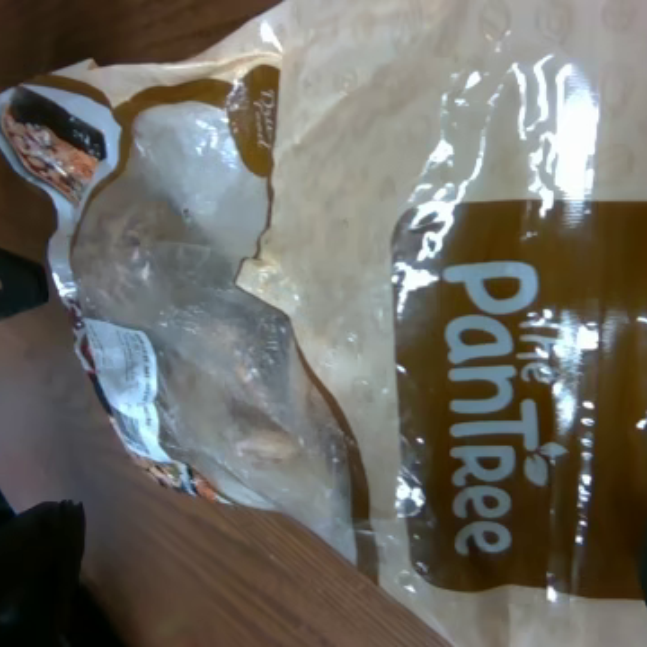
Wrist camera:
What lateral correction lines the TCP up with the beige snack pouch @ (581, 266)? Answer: 32 mm to the right
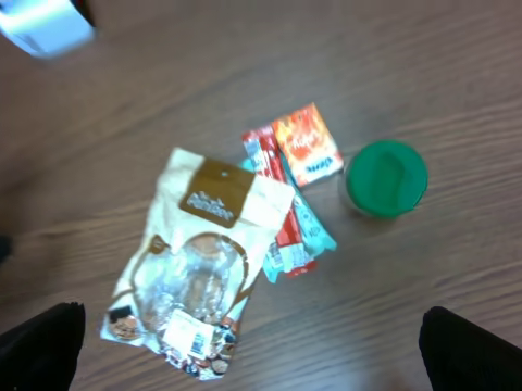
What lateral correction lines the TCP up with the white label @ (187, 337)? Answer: 71 mm to the left
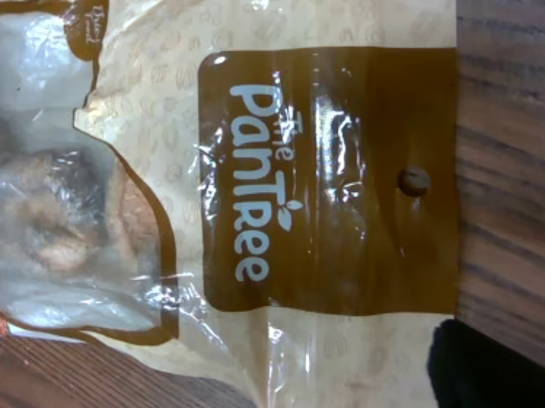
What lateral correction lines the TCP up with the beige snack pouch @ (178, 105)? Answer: 10 mm to the left
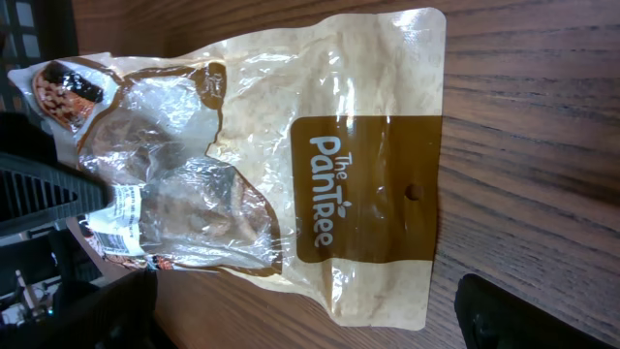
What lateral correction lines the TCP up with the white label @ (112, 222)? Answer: 119 mm to the left
